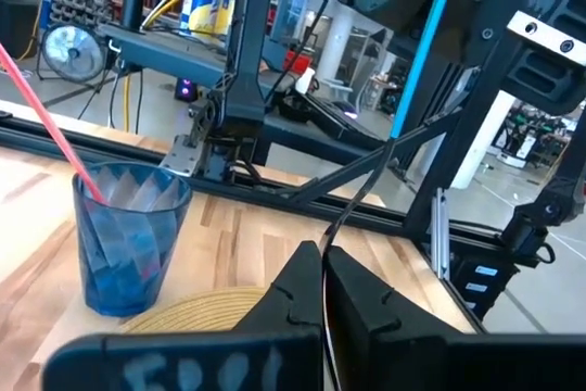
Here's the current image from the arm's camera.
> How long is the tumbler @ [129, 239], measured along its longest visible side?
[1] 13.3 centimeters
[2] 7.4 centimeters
[1] 13.3 centimeters
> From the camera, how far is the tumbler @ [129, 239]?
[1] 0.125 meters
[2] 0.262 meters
[2] 0.262 meters
